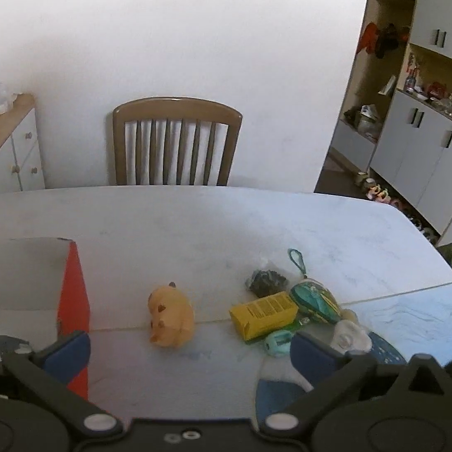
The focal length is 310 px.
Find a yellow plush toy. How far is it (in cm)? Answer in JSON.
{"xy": [172, 324], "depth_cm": 29.4}
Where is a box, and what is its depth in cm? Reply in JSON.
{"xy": [23, 288], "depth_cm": 31.4}
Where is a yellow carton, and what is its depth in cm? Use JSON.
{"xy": [257, 318], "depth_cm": 31.7}
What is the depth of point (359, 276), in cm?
41.6
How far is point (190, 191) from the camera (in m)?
0.55
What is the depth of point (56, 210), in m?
0.48
